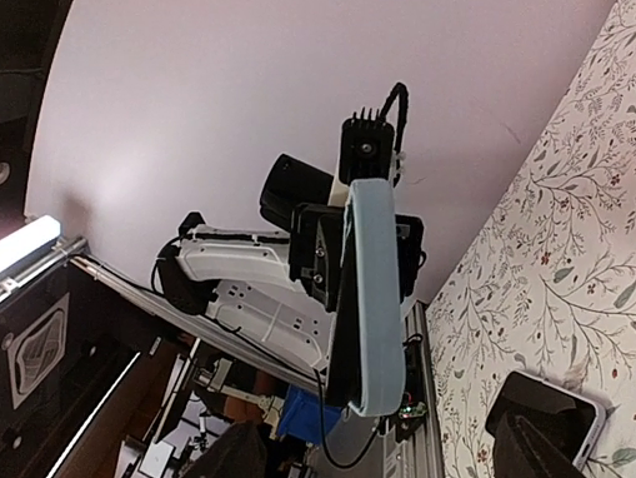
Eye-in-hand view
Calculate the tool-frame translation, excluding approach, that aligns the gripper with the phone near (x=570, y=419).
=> 161 mm to the right and 181 mm down
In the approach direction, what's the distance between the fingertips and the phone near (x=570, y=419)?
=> 137 mm
